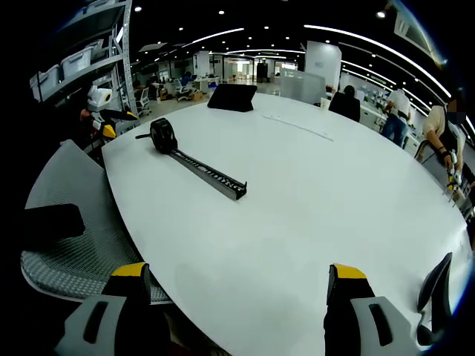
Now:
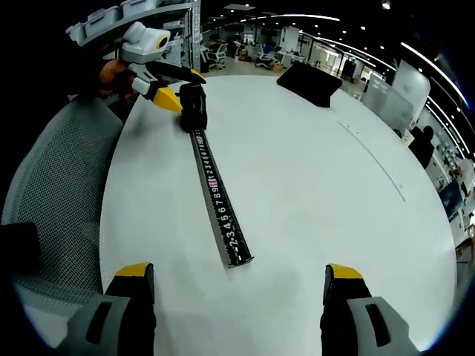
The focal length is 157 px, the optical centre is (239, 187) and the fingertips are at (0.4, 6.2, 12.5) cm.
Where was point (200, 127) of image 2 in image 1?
[174, 148]
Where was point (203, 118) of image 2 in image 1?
[174, 141]
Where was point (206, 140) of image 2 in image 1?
[185, 154]
